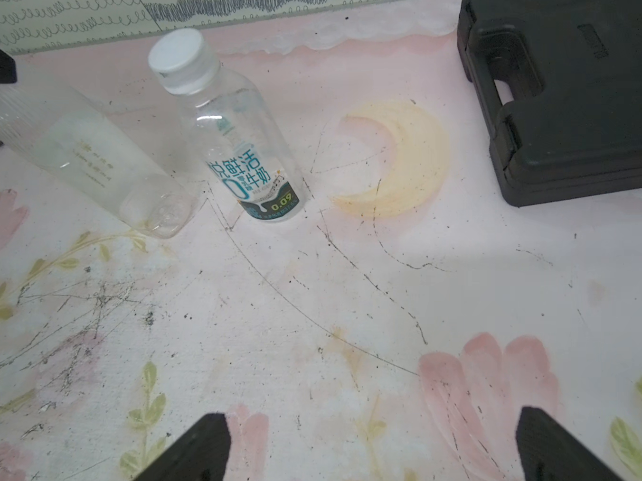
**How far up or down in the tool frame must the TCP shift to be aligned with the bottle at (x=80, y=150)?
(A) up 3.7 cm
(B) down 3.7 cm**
(A) up 3.7 cm

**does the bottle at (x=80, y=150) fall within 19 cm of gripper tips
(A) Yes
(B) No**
(B) No

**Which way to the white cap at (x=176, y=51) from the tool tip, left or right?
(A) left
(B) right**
(A) left

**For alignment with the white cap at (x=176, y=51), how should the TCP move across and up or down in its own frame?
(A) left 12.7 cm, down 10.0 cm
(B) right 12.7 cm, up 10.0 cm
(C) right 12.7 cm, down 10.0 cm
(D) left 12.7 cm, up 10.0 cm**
(D) left 12.7 cm, up 10.0 cm

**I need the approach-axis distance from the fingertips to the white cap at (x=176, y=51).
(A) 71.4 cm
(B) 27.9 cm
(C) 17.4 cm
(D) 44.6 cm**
(C) 17.4 cm

